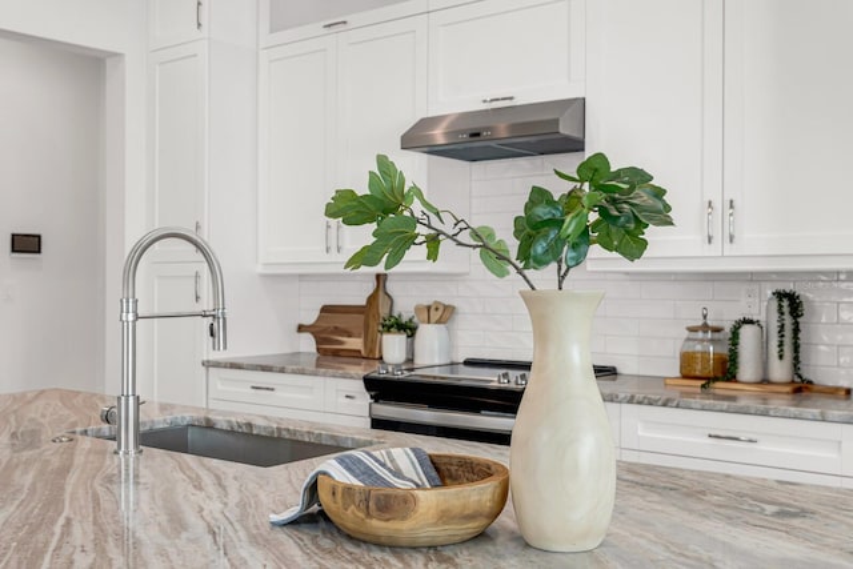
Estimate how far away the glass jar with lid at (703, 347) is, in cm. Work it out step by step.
Edge pixels: (703, 307), (703, 380)
Real size ≈ 27.3 cm
Apparent size = 380 - 307 = 73 px
Focal length ≈ 920 px
Depth = focal length × real size / apparent size = 920 × 27.3 / 73 = 344.1 cm
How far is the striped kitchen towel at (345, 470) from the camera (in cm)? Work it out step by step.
Edge pixels: (269, 516), (438, 473)
Real size ≈ 27.9 cm
Apparent size = √((438 - 269)² + (516 - 473)²) = 174 px
Depth = focal length × real size / apparent size = 920 × 27.9 / 174 = 147.5 cm
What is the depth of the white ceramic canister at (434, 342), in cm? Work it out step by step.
Edge pixels: (432, 323), (432, 365)
Real size ≈ 19.3 cm
Apparent size = 365 - 323 = 42 px
Depth = focal length × real size / apparent size = 920 × 19.3 / 42 = 422.8 cm
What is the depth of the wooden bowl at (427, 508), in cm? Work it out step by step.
Edge pixels: (320, 507), (508, 491)
Real size ≈ 26.5 cm
Apparent size = √((508 - 320)² + (507 - 491)²) = 189 px
Depth = focal length × real size / apparent size = 920 × 26.5 / 189 = 129.0 cm
